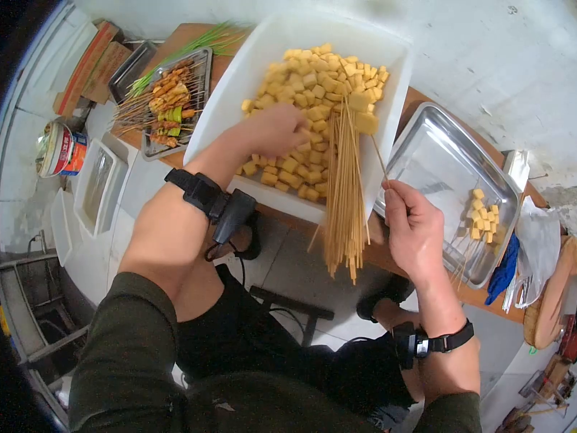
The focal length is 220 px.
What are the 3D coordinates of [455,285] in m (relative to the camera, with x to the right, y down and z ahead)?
(0.357, 0.153, 0.362)

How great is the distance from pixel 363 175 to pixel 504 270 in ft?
1.726

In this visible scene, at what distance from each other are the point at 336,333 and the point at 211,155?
761 mm

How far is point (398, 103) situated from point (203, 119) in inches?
13.37

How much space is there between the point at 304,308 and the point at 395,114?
0.669 metres

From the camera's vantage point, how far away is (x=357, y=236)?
1.007 feet

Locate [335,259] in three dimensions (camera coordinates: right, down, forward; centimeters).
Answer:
(6.3, 5.8, 29.4)

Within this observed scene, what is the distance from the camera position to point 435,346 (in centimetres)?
20.4

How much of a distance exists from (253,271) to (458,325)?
0.677m

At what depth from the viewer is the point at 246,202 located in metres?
0.278

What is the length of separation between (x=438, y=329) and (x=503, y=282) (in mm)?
456

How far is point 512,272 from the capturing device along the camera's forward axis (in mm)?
372

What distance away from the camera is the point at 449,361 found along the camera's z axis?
0.186 m

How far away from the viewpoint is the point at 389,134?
318mm

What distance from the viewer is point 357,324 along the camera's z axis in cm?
73.8

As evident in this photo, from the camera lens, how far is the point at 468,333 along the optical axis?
0.619 ft

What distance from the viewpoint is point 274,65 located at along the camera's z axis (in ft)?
1.339

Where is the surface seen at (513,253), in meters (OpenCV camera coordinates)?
(0.619, 0.105, 0.367)
